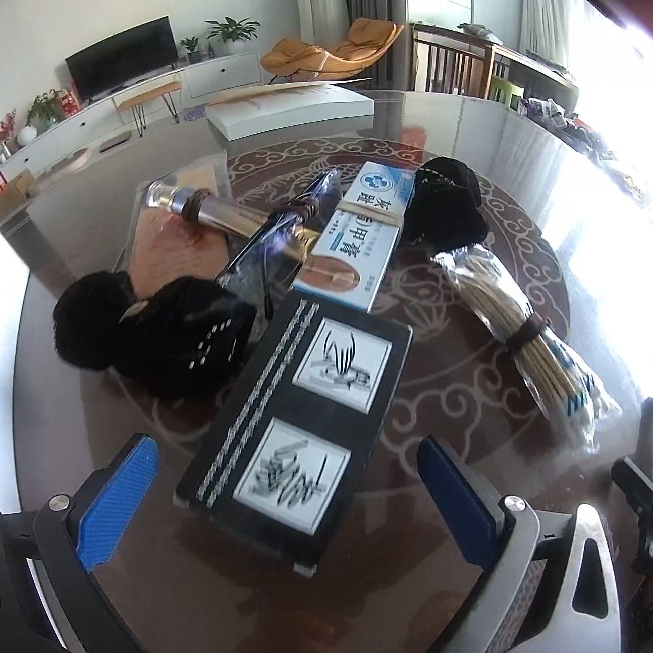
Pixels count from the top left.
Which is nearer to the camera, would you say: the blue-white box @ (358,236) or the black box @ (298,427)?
The black box

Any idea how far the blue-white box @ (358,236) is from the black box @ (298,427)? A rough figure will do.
12cm

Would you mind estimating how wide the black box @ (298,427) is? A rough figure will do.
6cm

